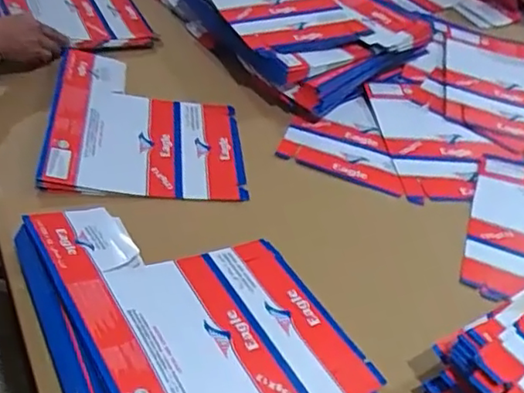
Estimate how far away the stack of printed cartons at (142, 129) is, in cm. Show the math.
Edge pixels: (42, 144), (244, 161)
Physical size: about 32.6 cm
Apparent size = sqrt((244 - 42)^2 + (161 - 144)^2) = 203 px
Focal length: about 610 px
Depth = focal length * physical size / apparent size = 610 * 32.6 / 203 = 98.0 cm
